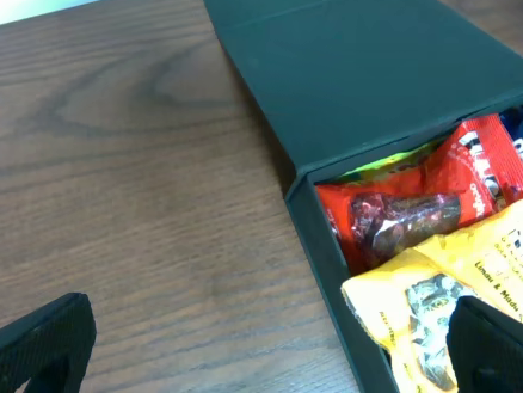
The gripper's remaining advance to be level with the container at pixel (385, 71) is 9.2 in.
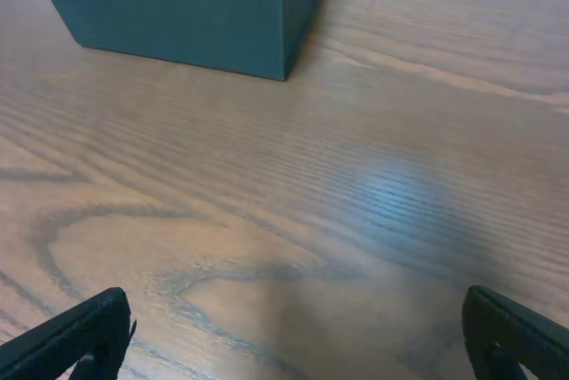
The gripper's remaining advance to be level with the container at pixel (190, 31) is 8.7 in.
